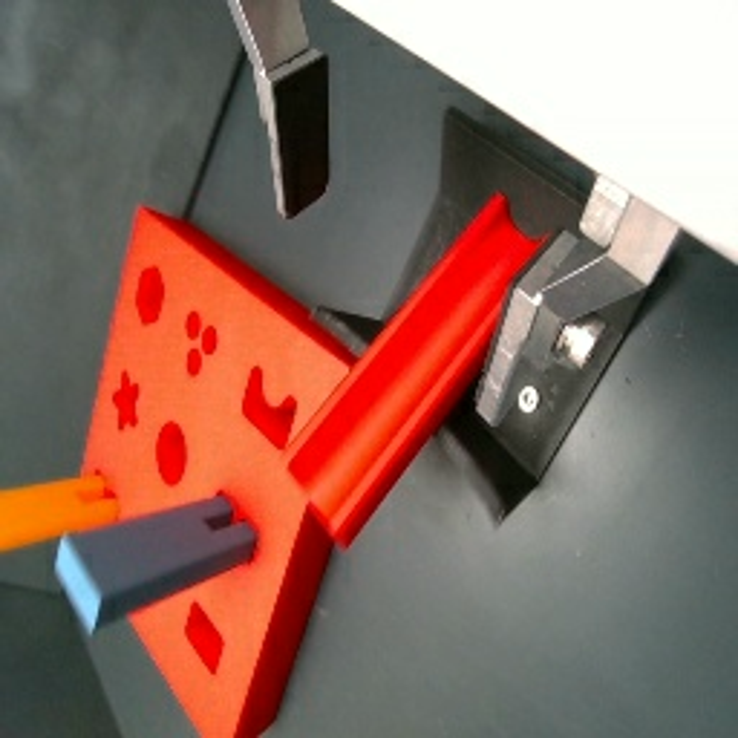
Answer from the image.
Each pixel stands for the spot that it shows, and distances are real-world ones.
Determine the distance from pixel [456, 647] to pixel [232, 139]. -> 335 mm.
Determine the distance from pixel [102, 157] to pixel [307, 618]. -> 323 mm.
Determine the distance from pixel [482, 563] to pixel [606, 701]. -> 77 mm.
